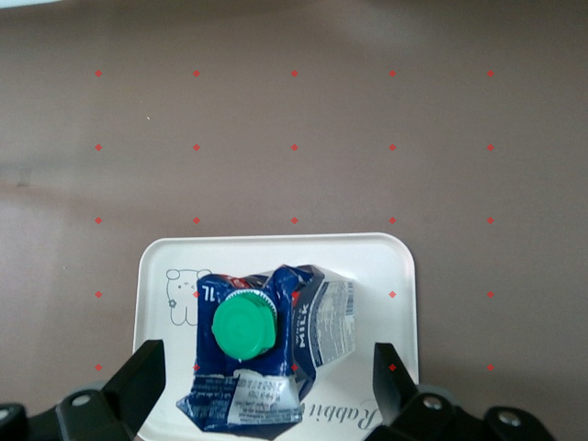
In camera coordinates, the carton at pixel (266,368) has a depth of 17 cm.
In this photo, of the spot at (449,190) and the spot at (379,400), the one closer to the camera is the spot at (379,400).
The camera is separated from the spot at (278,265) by 38 cm.
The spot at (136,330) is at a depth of 41 cm.
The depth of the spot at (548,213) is 32 cm.
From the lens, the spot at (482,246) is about 33 cm away.
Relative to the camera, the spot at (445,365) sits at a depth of 32 cm.
